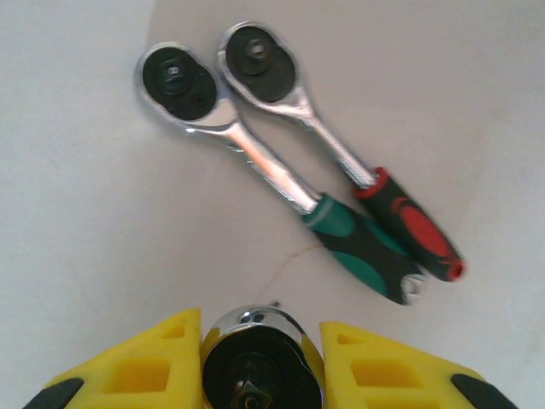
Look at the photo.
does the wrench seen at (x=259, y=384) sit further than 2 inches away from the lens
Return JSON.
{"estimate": true}
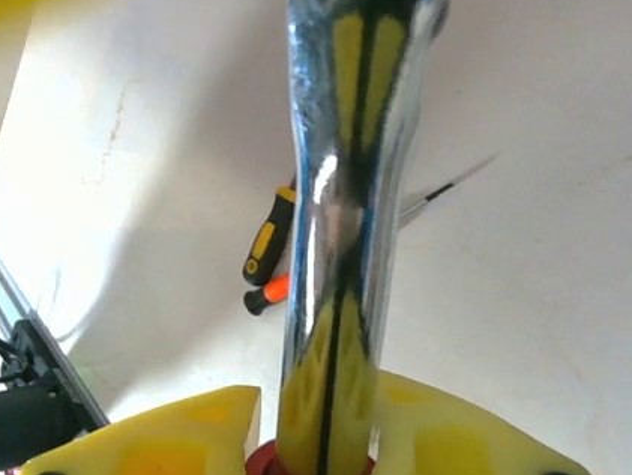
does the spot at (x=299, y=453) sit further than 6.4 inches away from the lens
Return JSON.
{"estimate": false}
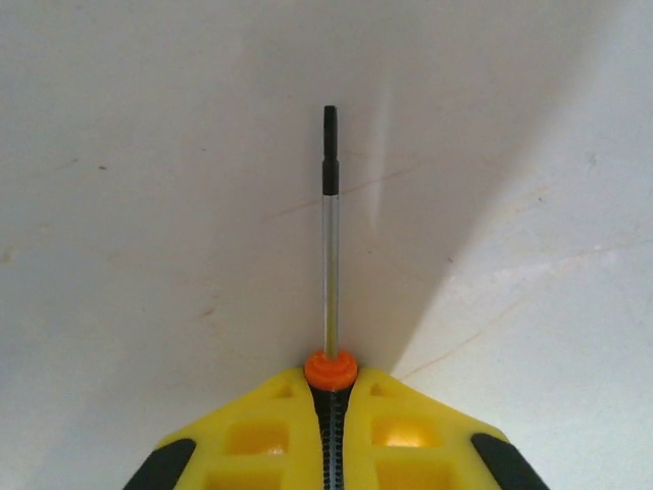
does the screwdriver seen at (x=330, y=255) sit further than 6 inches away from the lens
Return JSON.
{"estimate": false}
